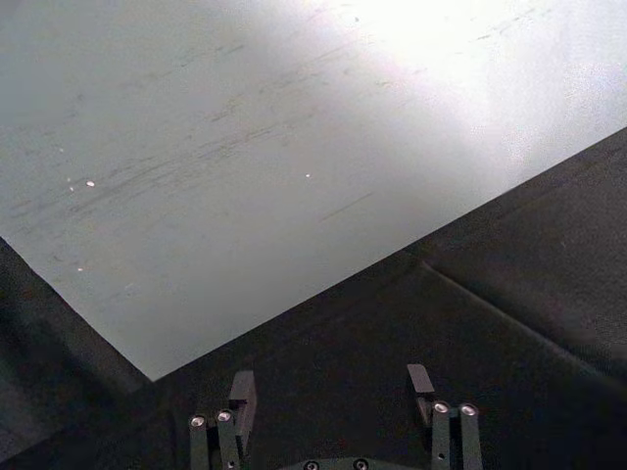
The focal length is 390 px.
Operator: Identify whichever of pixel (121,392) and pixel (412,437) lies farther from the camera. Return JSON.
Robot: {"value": "pixel (121,392)"}
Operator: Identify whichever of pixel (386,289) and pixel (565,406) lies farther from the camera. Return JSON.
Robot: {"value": "pixel (386,289)"}
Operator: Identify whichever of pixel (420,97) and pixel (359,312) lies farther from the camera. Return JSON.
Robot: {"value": "pixel (420,97)"}
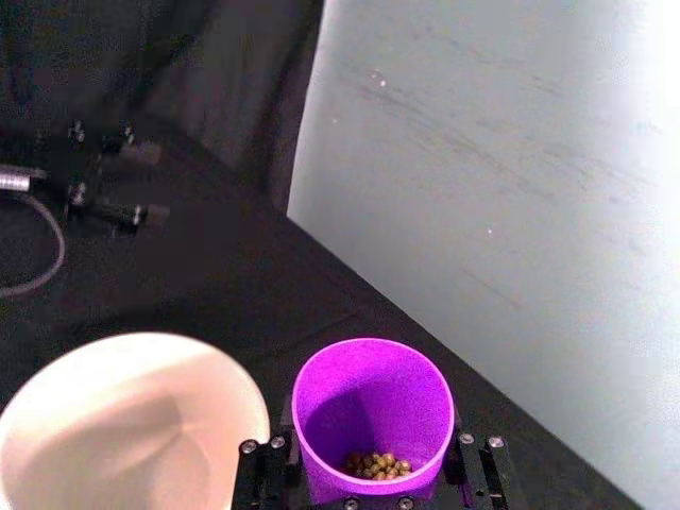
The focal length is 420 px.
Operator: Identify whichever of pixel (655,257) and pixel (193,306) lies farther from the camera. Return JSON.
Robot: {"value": "pixel (655,257)"}
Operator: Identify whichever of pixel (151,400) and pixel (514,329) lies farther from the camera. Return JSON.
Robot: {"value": "pixel (514,329)"}
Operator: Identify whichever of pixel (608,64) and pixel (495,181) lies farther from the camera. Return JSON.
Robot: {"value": "pixel (495,181)"}
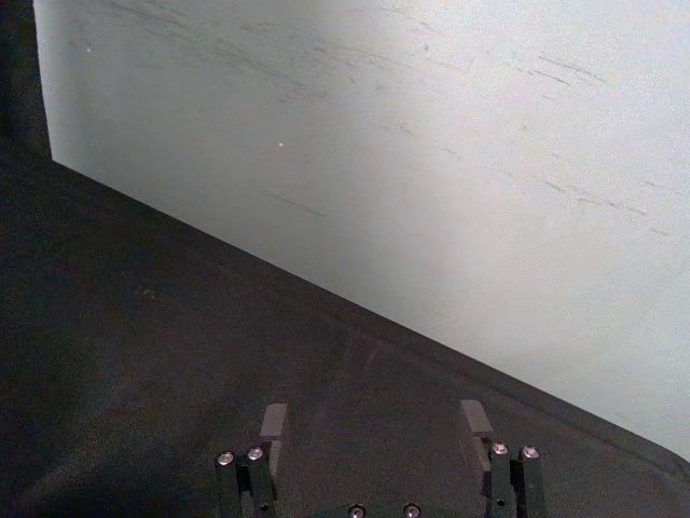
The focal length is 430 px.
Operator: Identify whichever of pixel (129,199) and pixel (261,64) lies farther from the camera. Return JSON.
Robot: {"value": "pixel (261,64)"}
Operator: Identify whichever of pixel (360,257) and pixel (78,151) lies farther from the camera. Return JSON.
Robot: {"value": "pixel (78,151)"}
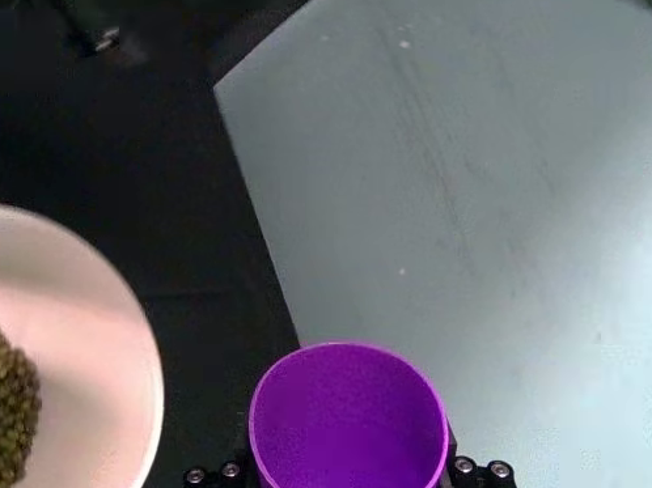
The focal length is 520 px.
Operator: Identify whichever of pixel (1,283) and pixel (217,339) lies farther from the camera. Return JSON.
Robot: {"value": "pixel (217,339)"}
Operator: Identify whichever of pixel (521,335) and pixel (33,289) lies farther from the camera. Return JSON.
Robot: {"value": "pixel (521,335)"}
